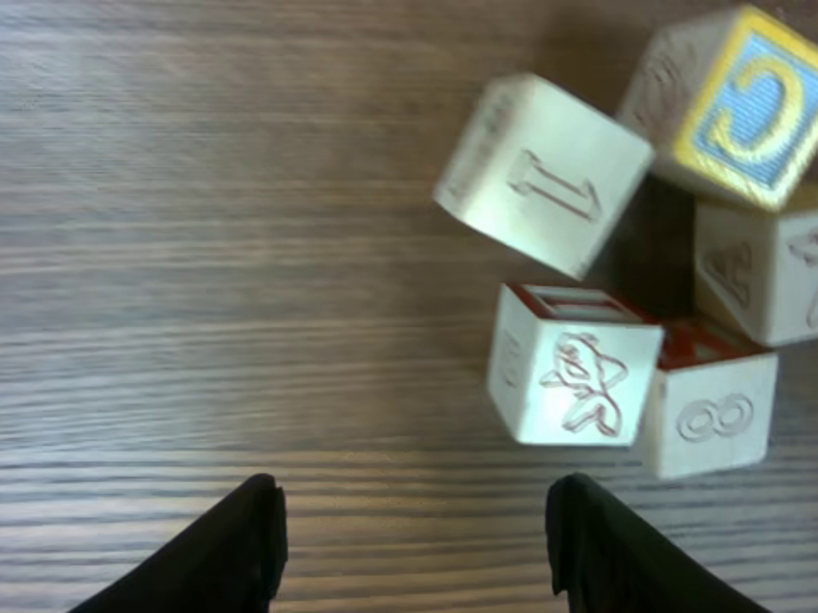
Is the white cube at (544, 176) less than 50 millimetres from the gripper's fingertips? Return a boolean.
False

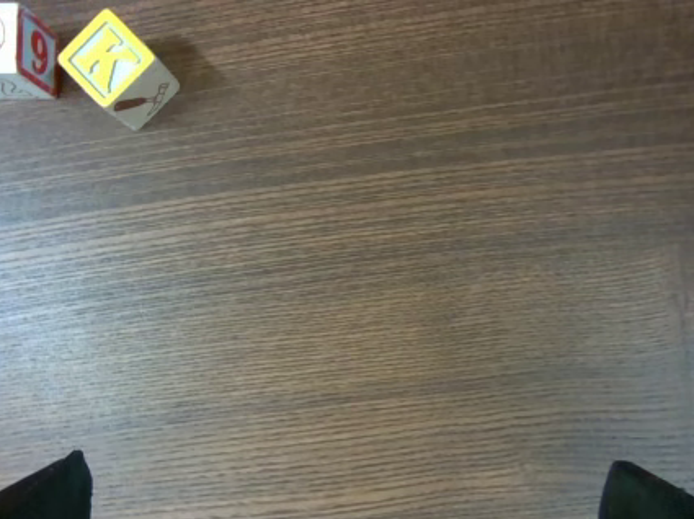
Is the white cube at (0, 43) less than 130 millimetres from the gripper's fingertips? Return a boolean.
False

